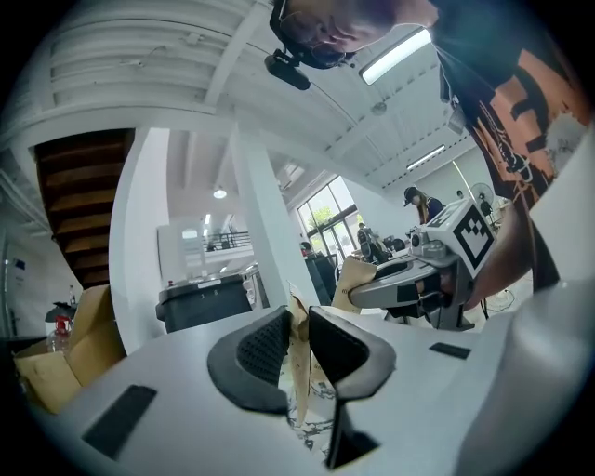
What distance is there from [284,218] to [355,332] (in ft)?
2.84

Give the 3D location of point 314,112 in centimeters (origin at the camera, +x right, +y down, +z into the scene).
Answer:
(21.0, -155.3, 138.5)

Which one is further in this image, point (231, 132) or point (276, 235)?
point (231, 132)

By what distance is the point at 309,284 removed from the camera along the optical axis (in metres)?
0.83

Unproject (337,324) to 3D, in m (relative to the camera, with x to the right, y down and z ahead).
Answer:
(0.022, 0.049, 0.070)

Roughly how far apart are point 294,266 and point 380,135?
2854mm

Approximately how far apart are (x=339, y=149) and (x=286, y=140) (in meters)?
0.97

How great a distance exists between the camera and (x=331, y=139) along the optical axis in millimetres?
1927

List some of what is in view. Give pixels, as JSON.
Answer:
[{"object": "packet", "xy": [299, 371]}]

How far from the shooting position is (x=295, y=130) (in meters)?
1.59

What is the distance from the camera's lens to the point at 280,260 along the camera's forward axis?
769mm

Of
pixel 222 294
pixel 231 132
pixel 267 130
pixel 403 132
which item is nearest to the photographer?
pixel 222 294

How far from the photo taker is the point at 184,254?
4.543 feet

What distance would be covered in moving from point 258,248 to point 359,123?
2.28 metres

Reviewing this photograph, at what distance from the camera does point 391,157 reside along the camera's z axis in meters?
2.81

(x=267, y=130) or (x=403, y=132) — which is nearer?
(x=267, y=130)

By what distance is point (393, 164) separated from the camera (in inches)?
117.30

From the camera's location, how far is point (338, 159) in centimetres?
232.7
